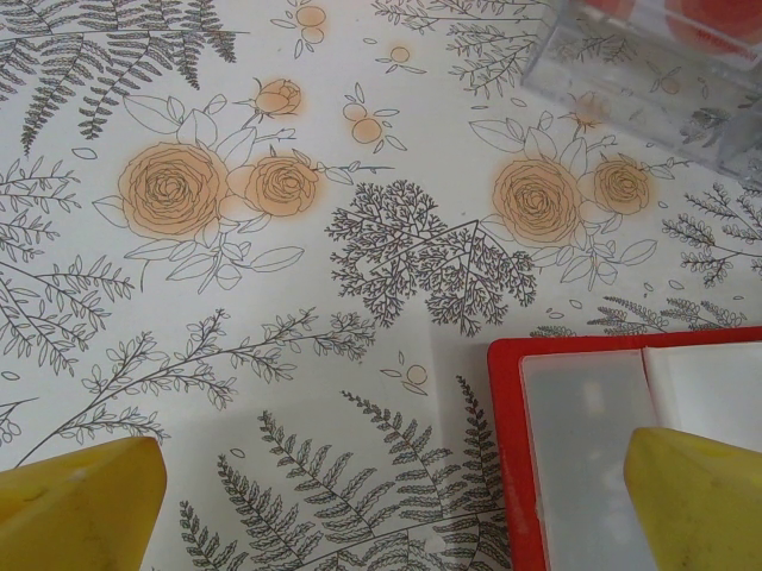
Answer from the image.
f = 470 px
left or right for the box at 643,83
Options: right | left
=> right
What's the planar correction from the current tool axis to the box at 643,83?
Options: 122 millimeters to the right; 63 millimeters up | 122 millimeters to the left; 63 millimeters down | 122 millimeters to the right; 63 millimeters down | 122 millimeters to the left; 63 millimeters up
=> 122 millimeters to the right; 63 millimeters up
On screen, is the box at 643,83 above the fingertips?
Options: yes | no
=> yes
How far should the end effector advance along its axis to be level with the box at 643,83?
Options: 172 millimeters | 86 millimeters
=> 172 millimeters
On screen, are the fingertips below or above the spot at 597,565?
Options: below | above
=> above
